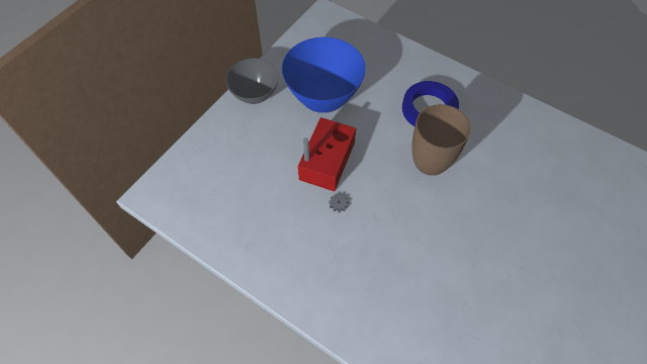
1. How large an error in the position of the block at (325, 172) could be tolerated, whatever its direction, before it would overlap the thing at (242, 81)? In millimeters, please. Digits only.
118
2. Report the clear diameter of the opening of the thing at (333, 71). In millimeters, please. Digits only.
165
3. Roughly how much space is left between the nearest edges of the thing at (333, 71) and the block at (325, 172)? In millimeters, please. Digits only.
24
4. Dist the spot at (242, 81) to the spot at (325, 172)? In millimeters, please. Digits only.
308
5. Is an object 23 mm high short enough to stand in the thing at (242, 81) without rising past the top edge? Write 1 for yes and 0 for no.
1
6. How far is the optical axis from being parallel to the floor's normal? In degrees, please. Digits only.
30
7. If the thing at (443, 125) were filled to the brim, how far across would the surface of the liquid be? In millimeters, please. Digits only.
92
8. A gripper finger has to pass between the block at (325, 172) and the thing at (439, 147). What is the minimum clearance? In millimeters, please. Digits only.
109
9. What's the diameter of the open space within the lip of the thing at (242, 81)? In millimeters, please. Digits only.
106
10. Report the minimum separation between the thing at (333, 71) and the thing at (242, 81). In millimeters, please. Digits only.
17
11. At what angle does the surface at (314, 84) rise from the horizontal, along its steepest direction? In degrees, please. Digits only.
0
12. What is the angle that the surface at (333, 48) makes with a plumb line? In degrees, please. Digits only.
19
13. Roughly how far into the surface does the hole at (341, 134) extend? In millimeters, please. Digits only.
18
